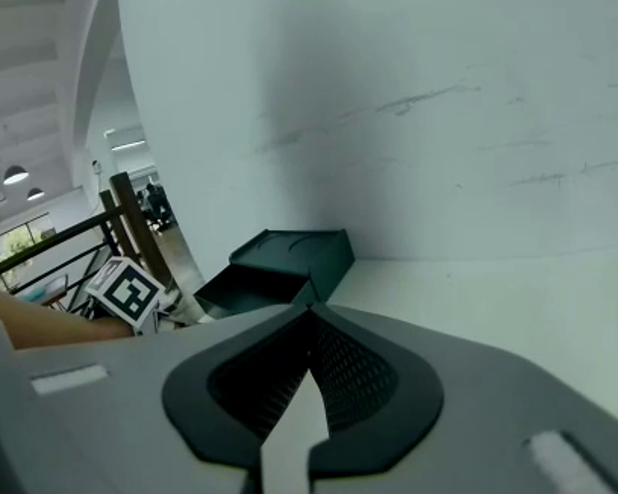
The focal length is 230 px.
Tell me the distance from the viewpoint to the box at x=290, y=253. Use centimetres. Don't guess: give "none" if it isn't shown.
Approx. 47.3 cm
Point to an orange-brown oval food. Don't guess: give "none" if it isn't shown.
none
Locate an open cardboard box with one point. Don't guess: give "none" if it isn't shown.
none
